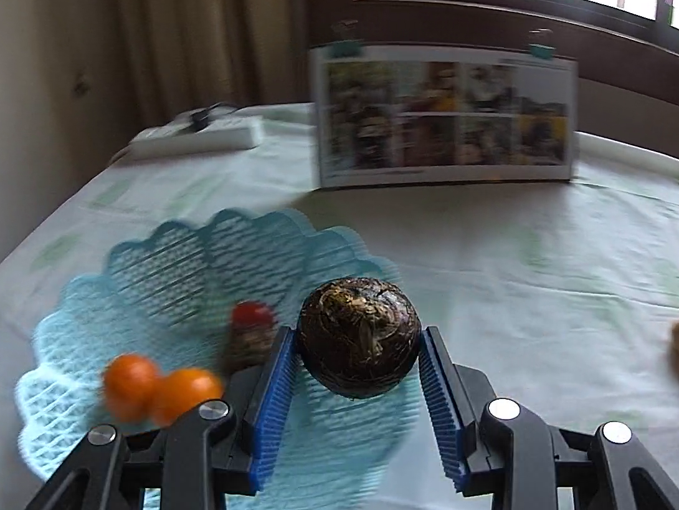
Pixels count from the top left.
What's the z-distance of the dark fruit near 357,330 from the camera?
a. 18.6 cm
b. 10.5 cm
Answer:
b
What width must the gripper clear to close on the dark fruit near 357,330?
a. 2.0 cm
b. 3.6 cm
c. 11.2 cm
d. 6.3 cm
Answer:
b
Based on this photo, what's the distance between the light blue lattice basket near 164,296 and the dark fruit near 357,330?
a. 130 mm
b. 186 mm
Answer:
b
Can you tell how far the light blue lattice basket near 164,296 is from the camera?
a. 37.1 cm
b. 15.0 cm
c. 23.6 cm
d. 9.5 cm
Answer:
c
